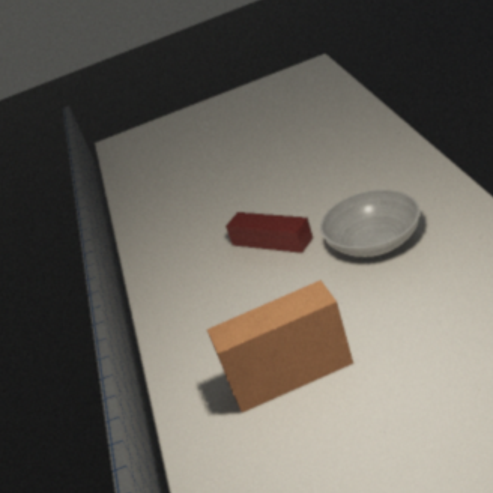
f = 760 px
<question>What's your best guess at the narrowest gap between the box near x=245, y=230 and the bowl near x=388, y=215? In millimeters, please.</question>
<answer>38 mm</answer>
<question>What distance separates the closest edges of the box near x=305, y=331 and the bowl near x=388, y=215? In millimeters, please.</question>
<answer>176 mm</answer>
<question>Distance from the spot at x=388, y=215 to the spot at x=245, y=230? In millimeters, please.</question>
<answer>282 mm</answer>
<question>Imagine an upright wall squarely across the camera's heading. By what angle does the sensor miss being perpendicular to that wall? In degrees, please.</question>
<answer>57 deg</answer>
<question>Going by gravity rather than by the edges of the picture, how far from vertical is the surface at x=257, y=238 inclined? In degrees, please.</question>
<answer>0 deg</answer>
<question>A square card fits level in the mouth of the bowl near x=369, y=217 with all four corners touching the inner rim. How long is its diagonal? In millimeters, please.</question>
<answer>176 mm</answer>
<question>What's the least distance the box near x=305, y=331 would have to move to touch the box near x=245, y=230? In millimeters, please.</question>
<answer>273 mm</answer>
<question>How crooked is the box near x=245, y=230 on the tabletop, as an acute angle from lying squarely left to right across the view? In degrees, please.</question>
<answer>30 deg</answer>
